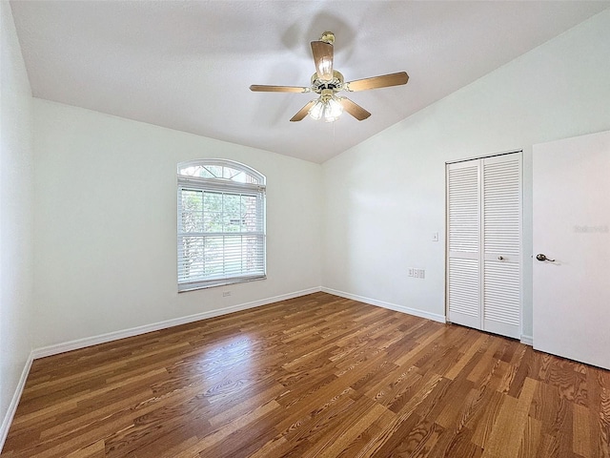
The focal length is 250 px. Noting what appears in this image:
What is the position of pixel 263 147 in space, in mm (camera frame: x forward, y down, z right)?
(4070, -1319, -671)

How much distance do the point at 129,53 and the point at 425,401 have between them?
364 cm

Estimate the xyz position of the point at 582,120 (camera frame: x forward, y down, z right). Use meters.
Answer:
(2.45, -1.05, 2.71)

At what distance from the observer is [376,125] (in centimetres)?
382

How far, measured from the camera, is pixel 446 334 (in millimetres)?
3008

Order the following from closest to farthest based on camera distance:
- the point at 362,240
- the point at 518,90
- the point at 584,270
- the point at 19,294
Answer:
the point at 19,294
the point at 584,270
the point at 518,90
the point at 362,240

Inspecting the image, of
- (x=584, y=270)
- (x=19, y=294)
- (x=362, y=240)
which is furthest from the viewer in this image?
(x=362, y=240)

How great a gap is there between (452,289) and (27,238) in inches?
181

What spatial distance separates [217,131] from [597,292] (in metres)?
4.46

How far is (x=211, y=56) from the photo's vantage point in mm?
2262

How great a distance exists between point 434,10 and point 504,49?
45.6 inches

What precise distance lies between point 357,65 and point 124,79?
2279 millimetres

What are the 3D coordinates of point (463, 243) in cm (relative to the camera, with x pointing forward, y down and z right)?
(326, 19, 206)

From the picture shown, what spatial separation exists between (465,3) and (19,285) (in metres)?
4.24

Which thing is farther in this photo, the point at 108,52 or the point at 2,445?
the point at 108,52

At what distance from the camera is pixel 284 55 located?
2.34 meters

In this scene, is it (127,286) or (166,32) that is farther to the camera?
(127,286)

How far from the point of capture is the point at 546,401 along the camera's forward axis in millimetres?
1841

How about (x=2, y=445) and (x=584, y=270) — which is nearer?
(x=2, y=445)

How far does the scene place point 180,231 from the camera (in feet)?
11.1

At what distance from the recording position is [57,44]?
1967 mm

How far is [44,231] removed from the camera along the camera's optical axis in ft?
8.23

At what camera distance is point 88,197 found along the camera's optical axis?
8.95 feet
